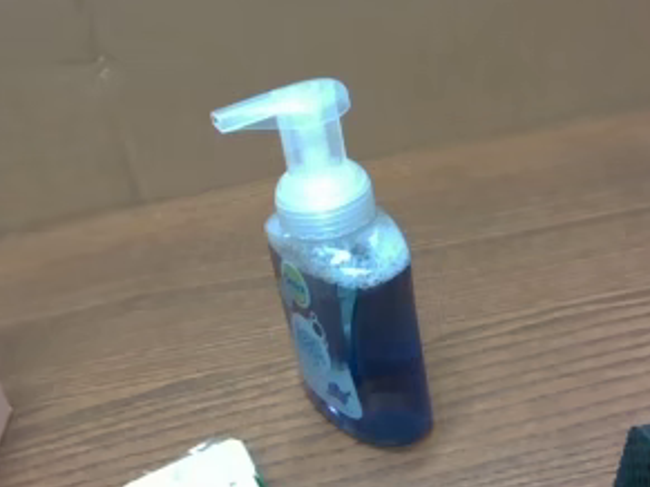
[request] Tell me the distance between the camera and pixel [27, 360]. Roughly is fine. Say it as you would aloud.
[reply] forty-five centimetres
[request] How far is pixel [3, 454] from me, looking through this camera? Roughly is fine. Say it as you would aloud.
[reply] thirty-eight centimetres
[request] Tell me if pixel [293, 222] is beyond 71 centimetres from the camera. Answer yes or no.
[reply] no
[request] Say the depth of pixel [369, 197]. Roughly is fine. Say it as you would aloud.
[reply] thirty-one centimetres
